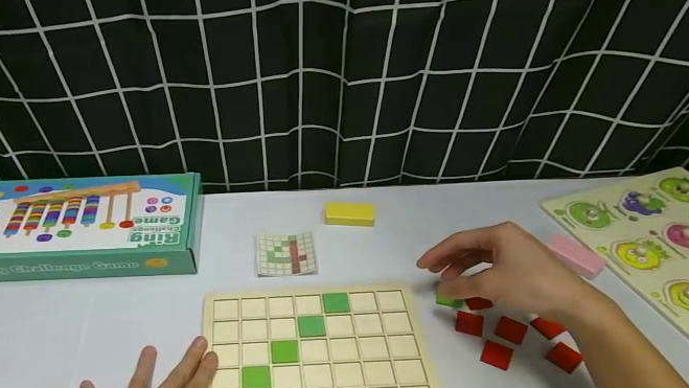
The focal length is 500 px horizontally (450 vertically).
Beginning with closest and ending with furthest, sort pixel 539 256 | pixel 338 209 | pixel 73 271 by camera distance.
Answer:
pixel 539 256, pixel 73 271, pixel 338 209

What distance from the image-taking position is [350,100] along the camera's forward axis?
1.912 feet

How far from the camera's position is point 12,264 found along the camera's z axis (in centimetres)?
49.3

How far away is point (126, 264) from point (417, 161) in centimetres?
39.0

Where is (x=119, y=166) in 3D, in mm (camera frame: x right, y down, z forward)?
(-284, -40, 603)

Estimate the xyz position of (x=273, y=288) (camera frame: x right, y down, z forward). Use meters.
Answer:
(-0.077, 0.114, 0.531)

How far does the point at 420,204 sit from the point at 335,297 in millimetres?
188

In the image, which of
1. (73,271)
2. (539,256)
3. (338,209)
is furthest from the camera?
(338,209)

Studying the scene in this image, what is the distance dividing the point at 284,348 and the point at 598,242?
390 millimetres

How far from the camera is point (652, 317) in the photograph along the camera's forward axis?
54.5 centimetres

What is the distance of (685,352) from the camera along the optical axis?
519 millimetres

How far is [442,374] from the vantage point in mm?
471

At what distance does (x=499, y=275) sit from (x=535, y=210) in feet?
0.776

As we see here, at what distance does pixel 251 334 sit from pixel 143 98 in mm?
312

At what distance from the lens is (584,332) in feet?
1.316

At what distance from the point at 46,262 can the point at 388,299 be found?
37.4cm

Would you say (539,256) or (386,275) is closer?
(539,256)

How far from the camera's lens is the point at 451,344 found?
0.498 meters

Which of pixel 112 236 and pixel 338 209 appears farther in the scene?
pixel 338 209

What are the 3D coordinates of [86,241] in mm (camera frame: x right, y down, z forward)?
(-280, 56, 506)

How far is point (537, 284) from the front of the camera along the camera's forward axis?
42.3 cm

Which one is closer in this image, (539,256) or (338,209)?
(539,256)

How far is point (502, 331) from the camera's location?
1.695ft
